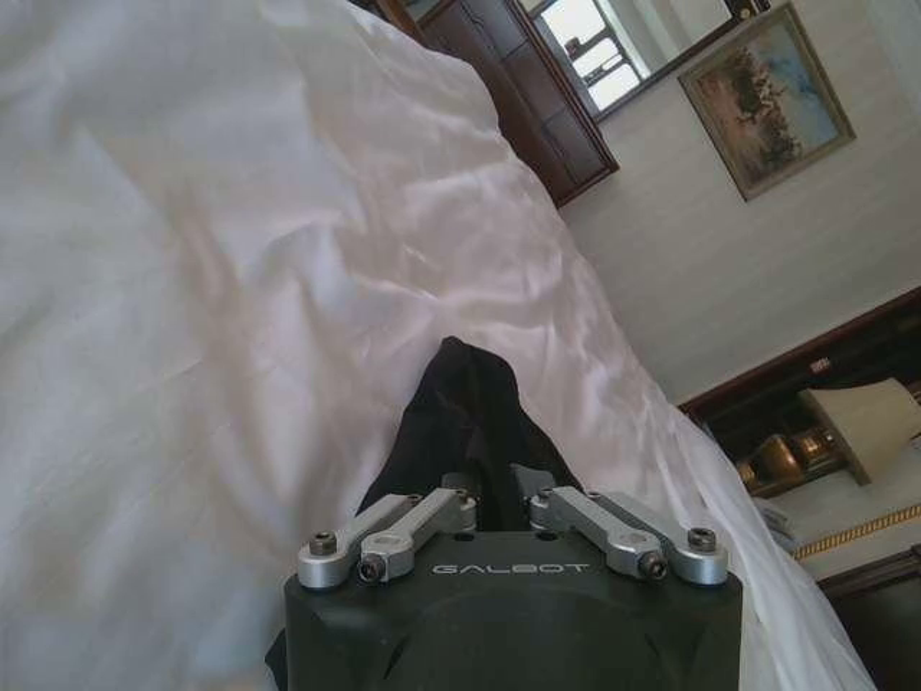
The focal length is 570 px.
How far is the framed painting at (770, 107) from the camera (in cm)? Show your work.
Physical span ≈ 79.9 cm
Endpoints: (732, 37), (803, 168)
Span in the image = √((803 − 732)² + (168 − 37)²) = 149 px
Distance = focal length × physical span / span in the image = 570 × 79.9 / 149 = 305.7 cm
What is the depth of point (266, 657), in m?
0.166
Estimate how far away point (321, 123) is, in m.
0.387
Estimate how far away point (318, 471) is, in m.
0.220
